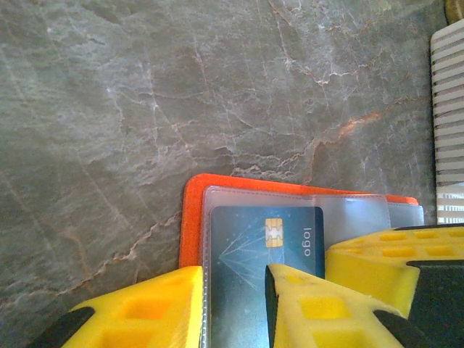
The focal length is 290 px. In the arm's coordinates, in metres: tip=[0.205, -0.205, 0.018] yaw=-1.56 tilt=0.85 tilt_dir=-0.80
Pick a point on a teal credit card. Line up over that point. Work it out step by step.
Teal credit card: at (246, 239)
Where the gripper would land: (221, 276)
Gap right in the image ≈ 0.011 m
Gap up in the image ≈ 0.012 m
Image right, in the arm's axes = (cos(yaw), sin(yaw)) = (cos(-1.56), sin(-1.56)) = (0.011, -1.000)
Image up, in the arm's axes = (-sin(yaw), cos(yaw)) = (1.000, 0.011)
Move = gap right × image right + gap up × image up = 0.011 × (0.011, -1.000) + 0.012 × (1.000, 0.011) = (0.012, -0.011) m
New position = tip + move = (0.205, -0.205) + (0.012, -0.011) = (0.217, -0.216) m
Distance to move = √(0.012² + (-0.011)²) = 0.016 m
Lined up before moving (within 0.02 m)? 0.016 < 0.02, so yes
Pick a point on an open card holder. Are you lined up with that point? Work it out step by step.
Open card holder: at (191, 225)
Where the gripper would land: (221, 276)
Gap right in the image ≈ -0.010 m
Gap up in the image ≈ 0.018 m
Image right, in the arm's axes = (cos(yaw), sin(yaw)) = (cos(-1.56), sin(-1.56)) = (0.011, -1.000)
Image up, in the arm's axes = (-sin(yaw), cos(yaw)) = (1.000, 0.011)
Move = gap right × image right + gap up × image up = -0.010 × (0.011, -1.000) + 0.018 × (1.000, 0.011) = (0.018, 0.010) m
New position = tip + move = (0.205, -0.205) + (0.018, 0.010) = (0.223, -0.195) m
Distance to move = √(0.018² + 0.010²) = 0.021 m
Lined up (within 0.02 m)? 0.021 ≥ 0.02, so no
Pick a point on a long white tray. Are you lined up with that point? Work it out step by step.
Long white tray: at (449, 109)
Where the gripper would land: (221, 276)
Gap right in the image ≈ 0.219 m
Gap up in the image ≈ 0.097 m
Image right, in the arm's axes = (cos(yaw), sin(yaw)) = (cos(-1.56), sin(-1.56)) = (0.011, -1.000)
Image up, in the arm's axes = (-sin(yaw), cos(yaw)) = (1.000, 0.011)
Move = gap right × image right + gap up × image up = 0.219 × (0.011, -1.000) + 0.097 × (1.000, 0.011) = (0.099, -0.218) m
New position = tip + move = (0.205, -0.205) + (0.099, -0.218) = (0.304, -0.423) m
Distance to move = √(0.099² + (-0.218)²) = 0.239 m
Lined up (within 0.02 m)? 0.239 ≥ 0.02, so no
